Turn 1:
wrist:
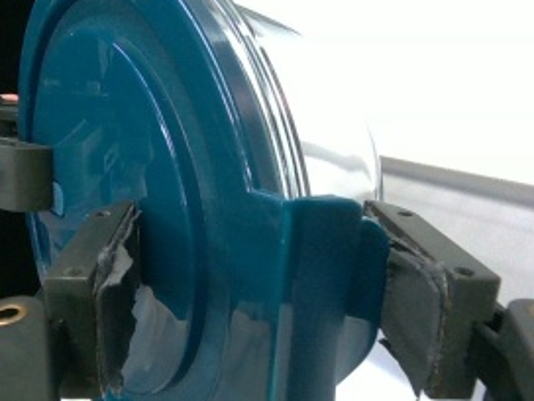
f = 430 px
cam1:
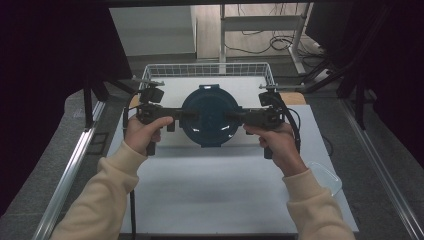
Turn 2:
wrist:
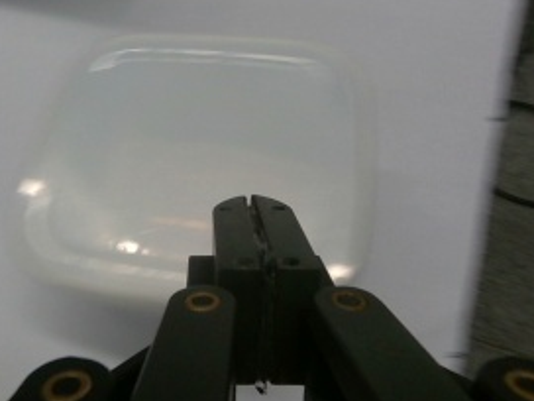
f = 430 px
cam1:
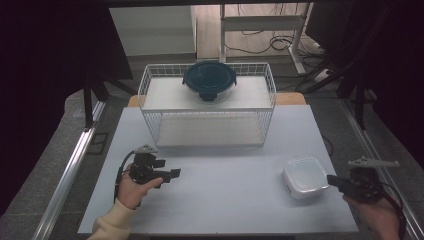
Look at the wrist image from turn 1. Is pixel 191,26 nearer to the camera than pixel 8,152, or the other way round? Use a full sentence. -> Between pixel 8,152 and pixel 191,26, the one more in the foreground is pixel 191,26.
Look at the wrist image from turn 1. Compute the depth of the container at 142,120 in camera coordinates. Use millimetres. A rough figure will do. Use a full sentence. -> The distance from the camera to the container at 142,120 is 87mm.
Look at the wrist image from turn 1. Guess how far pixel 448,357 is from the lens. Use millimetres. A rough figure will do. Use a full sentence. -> Seen from the camera, pixel 448,357 lies at a depth of 71mm.
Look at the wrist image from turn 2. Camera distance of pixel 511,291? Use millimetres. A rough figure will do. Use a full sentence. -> Judging by eye, pixel 511,291 is 914mm from the camera.
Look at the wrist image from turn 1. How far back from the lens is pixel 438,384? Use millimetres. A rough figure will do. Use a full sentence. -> From the lens, pixel 438,384 is about 71mm away.
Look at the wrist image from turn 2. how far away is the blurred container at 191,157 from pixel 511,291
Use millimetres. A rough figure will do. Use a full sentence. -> A straight line from pixel 511,291 to the blurred container at 191,157 would be 885mm long.
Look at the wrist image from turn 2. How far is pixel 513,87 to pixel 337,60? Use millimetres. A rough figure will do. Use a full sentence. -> The distance from pixel 513,87 to pixel 337,60 is 1037mm.
